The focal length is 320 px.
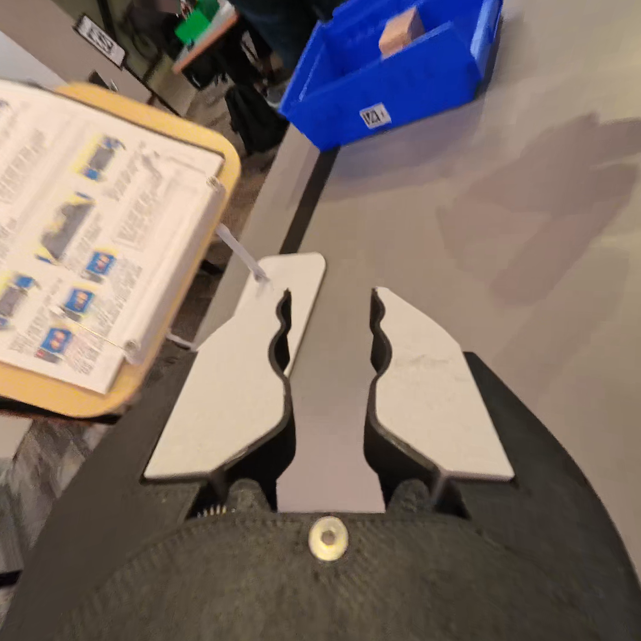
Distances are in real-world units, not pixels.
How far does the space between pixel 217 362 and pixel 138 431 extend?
0.03 m

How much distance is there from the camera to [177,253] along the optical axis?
32.3 cm

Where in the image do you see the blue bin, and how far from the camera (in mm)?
(387, 96), 427 mm

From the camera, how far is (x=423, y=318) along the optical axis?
0.344 ft

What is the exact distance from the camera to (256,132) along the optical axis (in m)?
2.37

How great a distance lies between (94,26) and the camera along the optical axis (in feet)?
7.61

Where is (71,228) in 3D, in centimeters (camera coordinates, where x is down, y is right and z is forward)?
(-9.5, -25.7, 33.7)

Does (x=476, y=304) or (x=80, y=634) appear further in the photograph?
(x=476, y=304)

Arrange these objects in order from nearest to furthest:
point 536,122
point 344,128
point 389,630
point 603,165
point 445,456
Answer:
1. point 389,630
2. point 445,456
3. point 603,165
4. point 536,122
5. point 344,128

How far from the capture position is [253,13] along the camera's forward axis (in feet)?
3.71

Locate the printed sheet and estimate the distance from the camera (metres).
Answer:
(56,234), 0.333 metres

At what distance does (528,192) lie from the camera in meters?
0.31

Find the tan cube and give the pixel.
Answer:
(399,36)

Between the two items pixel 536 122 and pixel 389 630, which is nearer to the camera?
pixel 389 630

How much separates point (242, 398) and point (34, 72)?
513.2 cm

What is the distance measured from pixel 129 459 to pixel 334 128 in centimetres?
56.4

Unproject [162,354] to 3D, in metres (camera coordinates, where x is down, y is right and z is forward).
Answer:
(0.229, -1.065, 2.178)

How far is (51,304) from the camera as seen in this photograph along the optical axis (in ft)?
1.05

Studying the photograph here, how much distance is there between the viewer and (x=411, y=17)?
468mm

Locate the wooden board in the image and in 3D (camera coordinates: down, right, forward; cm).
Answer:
(229, 157), at (-19.2, -10.7, 37.6)

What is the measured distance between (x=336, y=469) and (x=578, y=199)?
0.34 metres
